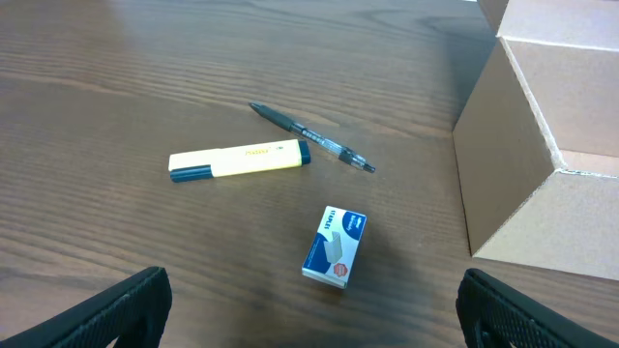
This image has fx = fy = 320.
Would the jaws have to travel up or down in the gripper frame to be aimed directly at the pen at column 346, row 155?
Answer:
Down.
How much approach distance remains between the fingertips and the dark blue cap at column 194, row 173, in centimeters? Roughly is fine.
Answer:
16 cm.
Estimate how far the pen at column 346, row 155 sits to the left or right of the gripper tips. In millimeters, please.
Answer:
Right 31 mm.
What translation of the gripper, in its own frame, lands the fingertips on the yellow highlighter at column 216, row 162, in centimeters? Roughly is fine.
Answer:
Left 8 cm, down 3 cm, forward 17 cm.
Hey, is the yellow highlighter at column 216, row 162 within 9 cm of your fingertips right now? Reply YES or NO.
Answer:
NO.
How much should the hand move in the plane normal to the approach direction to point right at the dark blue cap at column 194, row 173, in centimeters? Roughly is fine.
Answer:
Left 10 cm, down 4 cm.
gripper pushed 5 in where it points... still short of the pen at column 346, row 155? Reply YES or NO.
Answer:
YES.
